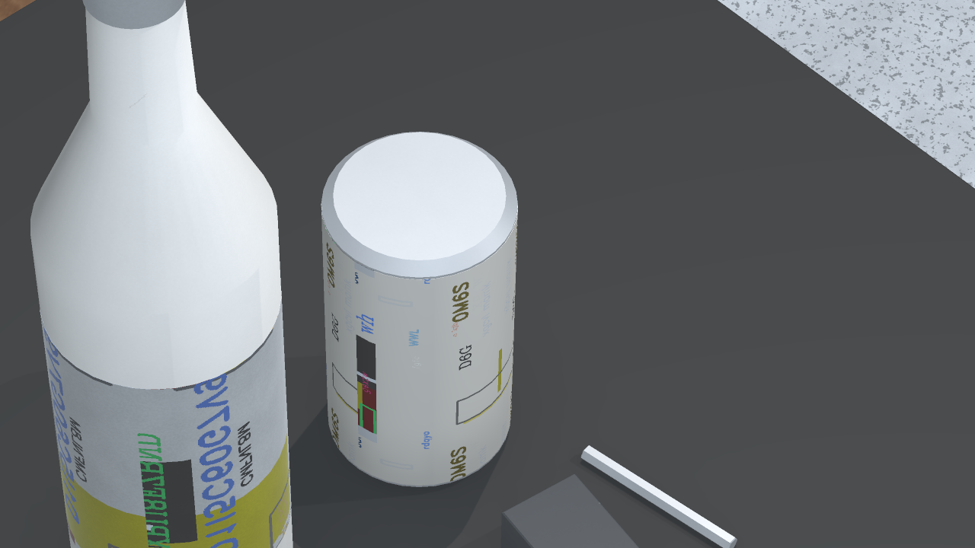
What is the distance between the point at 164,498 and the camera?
1.101 metres

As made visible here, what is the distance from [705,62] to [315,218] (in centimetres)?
17.4

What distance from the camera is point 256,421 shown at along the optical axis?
1095 mm

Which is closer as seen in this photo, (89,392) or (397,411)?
(89,392)

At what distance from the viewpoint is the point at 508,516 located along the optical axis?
3.886 ft

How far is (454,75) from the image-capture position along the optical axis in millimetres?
1358

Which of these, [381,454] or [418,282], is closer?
[418,282]

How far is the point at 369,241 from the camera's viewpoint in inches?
44.80

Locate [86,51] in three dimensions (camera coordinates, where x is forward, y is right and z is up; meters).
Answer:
(1.364, -0.159, 0.088)

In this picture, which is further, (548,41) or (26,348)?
(548,41)

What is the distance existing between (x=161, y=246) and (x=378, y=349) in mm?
159

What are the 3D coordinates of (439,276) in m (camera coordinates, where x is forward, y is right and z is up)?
(1.134, -0.016, -0.001)

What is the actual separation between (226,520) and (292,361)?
15.1 centimetres

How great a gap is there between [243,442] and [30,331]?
0.650 ft

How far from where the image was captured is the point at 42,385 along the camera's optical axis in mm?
1252

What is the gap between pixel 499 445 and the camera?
1.228 m

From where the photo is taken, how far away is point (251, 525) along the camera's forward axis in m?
1.131

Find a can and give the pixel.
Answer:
(419,307)
